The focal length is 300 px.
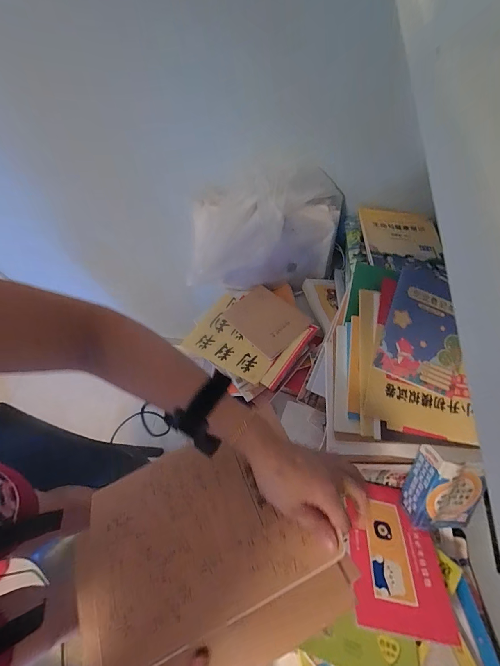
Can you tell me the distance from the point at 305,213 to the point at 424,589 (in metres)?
0.70

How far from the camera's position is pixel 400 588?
440mm

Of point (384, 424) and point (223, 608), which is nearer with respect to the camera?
point (223, 608)

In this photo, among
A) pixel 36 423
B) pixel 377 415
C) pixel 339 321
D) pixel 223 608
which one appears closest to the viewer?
pixel 223 608

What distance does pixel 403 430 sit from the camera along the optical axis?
48.9 centimetres

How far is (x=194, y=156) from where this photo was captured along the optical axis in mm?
418

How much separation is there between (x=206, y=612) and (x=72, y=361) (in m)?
0.27

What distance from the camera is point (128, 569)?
32.0 cm

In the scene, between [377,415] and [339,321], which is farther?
[339,321]

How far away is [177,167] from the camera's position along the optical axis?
43.9 centimetres

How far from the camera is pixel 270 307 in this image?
764 millimetres

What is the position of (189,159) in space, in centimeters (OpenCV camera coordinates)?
(-8.4, -24.2, 42.1)

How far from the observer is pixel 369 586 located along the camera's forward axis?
0.44 metres

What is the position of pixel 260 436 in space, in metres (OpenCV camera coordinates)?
(0.010, 0.104, 0.304)

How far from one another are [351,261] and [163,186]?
1.403ft

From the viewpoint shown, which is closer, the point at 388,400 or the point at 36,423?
the point at 388,400

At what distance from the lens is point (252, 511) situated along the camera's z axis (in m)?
0.33

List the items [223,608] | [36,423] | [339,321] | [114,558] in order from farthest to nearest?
[36,423] → [339,321] → [114,558] → [223,608]

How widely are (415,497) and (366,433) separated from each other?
0.14 metres

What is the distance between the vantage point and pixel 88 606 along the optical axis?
0.31 m

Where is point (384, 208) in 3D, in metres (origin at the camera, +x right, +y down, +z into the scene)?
(0.312, -0.290, 0.701)

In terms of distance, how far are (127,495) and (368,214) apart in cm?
71.8

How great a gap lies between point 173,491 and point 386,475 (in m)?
0.41
